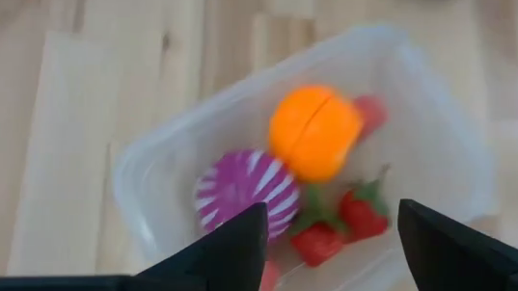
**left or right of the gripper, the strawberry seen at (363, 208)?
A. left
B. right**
B

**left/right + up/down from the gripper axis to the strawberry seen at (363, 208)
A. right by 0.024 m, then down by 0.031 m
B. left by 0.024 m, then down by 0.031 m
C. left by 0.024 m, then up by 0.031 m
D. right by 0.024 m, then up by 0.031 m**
A

